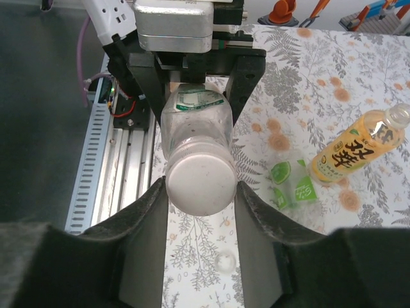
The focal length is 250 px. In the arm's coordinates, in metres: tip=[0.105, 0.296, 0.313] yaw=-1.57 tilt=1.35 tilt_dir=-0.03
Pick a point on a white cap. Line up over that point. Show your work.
White cap: at (199, 179)
Spot straight below the gripper: (203, 185)
Offset right in the picture ≈ -0.003 m
Offset up in the picture ≈ -0.002 m
Picture right, in the arm's axes = (cos(yaw), sin(yaw)) = (cos(-1.57), sin(-1.57)) = (0.001, -1.000)
Picture up, in the arm's axes = (-sin(yaw), cos(yaw)) = (1.000, 0.001)
Move = offset right × picture right + offset up × picture up = -0.003 × (0.001, -1.000) + (-0.002) × (1.000, 0.001) = (-0.002, 0.003) m
Goal = tip + move = (0.105, 0.296) + (-0.002, 0.003) = (0.103, 0.299) m
Distance to move = √((-0.002)² + 0.003²) = 0.004 m
Already lined up (within 0.02 m)? 0.004 < 0.02, so yes
